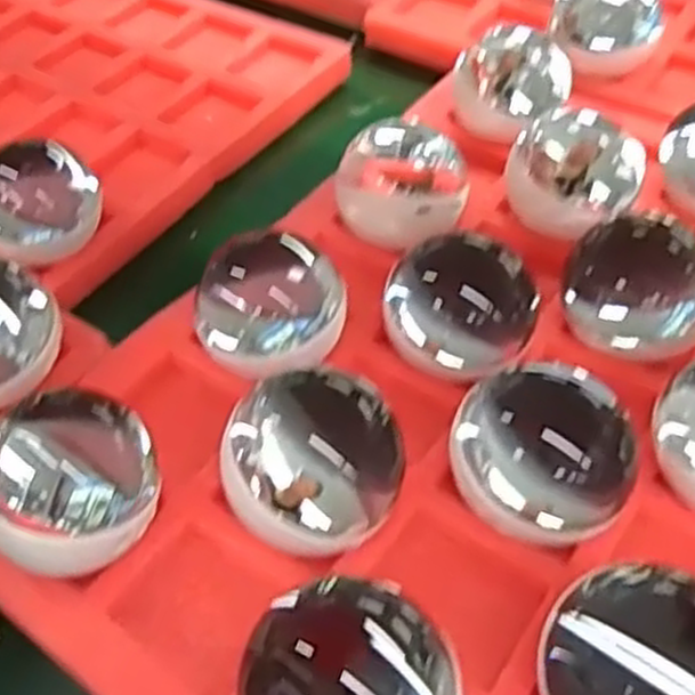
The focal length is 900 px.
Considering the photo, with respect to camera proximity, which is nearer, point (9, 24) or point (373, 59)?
point (9, 24)

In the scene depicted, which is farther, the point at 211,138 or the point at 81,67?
the point at 81,67

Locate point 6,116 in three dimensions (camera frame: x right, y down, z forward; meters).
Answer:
(-0.255, -0.172, 0.636)

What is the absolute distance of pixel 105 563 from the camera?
37.1 cm

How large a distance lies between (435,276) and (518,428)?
0.099m

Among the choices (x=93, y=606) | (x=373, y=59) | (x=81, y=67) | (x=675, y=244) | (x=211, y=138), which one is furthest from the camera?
(x=373, y=59)

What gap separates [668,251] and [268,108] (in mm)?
295

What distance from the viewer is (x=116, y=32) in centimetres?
71.8

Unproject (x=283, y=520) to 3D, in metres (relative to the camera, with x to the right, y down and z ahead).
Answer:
(-0.025, 0.065, 0.352)

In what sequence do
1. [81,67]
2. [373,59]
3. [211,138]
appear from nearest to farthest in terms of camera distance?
[211,138] → [81,67] → [373,59]

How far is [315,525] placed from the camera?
0.352m

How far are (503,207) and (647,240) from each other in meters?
0.111

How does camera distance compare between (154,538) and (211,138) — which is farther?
(211,138)

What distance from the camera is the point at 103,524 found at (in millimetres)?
357

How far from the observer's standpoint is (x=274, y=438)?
36.1 centimetres

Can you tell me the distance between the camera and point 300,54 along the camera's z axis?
684 mm

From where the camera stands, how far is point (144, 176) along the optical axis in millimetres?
582

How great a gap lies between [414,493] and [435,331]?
79mm

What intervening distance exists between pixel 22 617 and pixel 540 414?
0.779ft

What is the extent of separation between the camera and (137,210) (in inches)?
22.10

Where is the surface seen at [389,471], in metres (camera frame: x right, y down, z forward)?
(0.016, 0.051, 0.387)

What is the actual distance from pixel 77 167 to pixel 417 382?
232mm

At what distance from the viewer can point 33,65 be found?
68.3 centimetres
